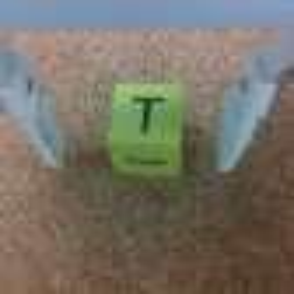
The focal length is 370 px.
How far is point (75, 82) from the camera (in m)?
0.227
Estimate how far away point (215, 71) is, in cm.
22.7
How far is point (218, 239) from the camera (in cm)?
17.7
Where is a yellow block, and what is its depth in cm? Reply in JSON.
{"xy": [148, 134], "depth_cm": 16.6}
